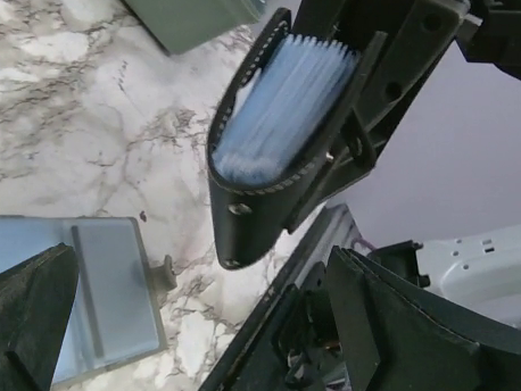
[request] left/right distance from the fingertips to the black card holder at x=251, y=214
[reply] Right by 17 mm
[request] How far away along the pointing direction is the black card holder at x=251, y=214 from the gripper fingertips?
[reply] 11 mm
